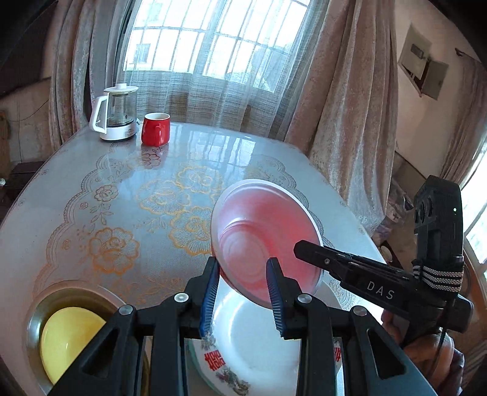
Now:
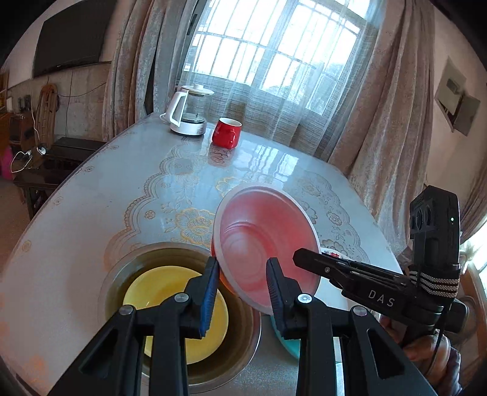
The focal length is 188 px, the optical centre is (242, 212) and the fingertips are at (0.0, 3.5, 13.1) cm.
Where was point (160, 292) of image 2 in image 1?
[73, 333]
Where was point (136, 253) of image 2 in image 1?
[45, 294]
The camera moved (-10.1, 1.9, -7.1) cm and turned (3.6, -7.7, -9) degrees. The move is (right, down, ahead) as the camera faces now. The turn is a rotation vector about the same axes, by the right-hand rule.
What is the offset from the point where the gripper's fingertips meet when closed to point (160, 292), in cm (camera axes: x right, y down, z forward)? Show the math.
Same point in image 1: (73, 333)
Lens distortion: too large to triangulate
Depth by eye ≈ 20.0 cm
Right of the camera ≈ -10.1 cm
Down from the camera ≈ 9.8 cm
Offset = (right, down, depth) - fingertips = (-10.1, 9.8, 20.0) - (0.0, 3.5, 13.1) = (-10.1, 6.3, 6.9) cm
Is that point where the fingertips would close? no
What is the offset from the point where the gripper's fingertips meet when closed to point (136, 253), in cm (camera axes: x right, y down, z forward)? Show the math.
Same point in image 1: (45, 294)
Lens distortion: too large to triangulate
Depth by eye ≈ 19.5 cm
Right of the camera ≈ -12.7 cm
Down from the camera ≈ 4.8 cm
Offset = (right, down, depth) - fingertips = (-12.7, 4.8, 19.5) - (0.0, 3.5, 13.1) = (-12.7, 1.3, 6.4) cm
Is that point where the fingertips would close? no
